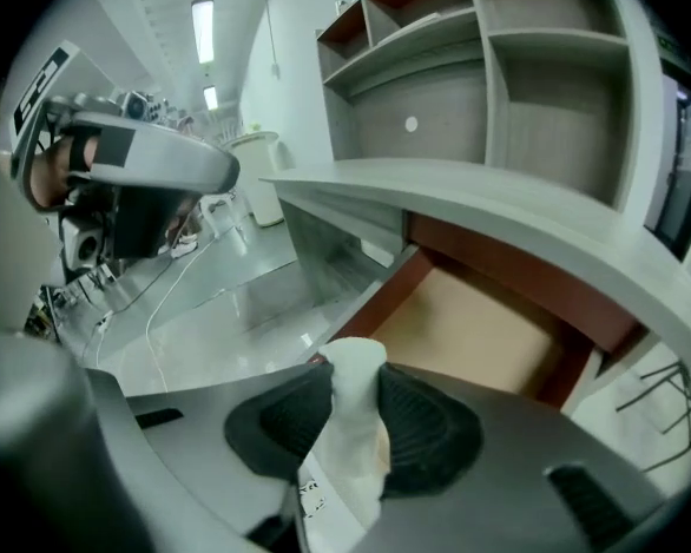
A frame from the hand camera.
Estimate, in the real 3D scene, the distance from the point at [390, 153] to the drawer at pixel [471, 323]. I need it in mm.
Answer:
The distance is about 651 millimeters.
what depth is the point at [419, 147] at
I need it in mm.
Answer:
Around 469 millimeters.
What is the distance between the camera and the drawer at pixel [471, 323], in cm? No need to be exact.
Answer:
Looks like 16 centimeters.
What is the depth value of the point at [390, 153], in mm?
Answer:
Estimated at 572 millimeters.
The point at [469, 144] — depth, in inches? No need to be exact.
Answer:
The camera is 13 inches from the point at [469, 144].
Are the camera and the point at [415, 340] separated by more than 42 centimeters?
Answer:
No.
